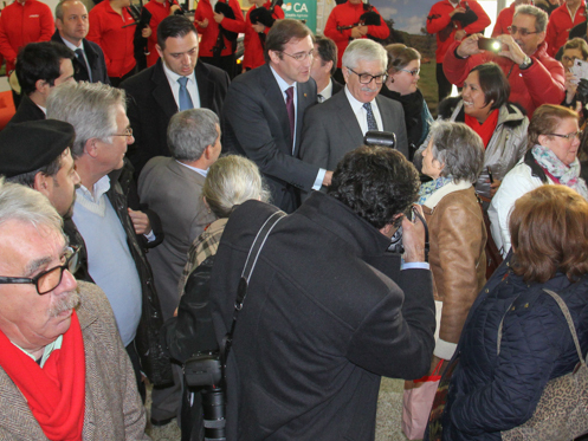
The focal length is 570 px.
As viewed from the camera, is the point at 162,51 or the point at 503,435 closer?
the point at 503,435

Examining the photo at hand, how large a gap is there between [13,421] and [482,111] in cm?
335

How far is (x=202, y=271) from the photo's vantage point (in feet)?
6.36

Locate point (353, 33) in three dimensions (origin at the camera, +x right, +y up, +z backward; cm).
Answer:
(75, 234, -720)

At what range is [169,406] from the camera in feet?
10.2

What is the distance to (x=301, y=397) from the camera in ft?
5.06

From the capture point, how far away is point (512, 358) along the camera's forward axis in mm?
1714

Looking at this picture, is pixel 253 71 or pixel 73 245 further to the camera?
pixel 253 71

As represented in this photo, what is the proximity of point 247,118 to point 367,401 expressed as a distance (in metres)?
2.17

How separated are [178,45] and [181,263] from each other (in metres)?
1.73

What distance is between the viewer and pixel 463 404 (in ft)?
6.12

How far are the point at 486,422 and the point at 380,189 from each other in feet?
2.80

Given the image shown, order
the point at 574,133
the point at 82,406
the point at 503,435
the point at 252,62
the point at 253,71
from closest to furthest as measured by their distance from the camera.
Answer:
the point at 82,406
the point at 503,435
the point at 574,133
the point at 253,71
the point at 252,62

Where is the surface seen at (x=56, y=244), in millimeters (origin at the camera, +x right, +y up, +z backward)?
(-571, -58, -1442)

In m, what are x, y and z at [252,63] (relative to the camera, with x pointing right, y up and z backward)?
(-0.54, 2.09, -7.74)

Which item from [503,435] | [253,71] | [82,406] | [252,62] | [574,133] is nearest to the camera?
[82,406]

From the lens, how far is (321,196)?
1573 mm

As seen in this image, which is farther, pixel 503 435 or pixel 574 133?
pixel 574 133

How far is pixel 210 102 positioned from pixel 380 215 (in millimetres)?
2982

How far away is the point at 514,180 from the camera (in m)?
2.71

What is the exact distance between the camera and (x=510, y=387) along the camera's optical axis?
1708 millimetres

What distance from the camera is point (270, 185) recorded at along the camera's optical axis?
3.60 m

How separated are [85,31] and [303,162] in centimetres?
283
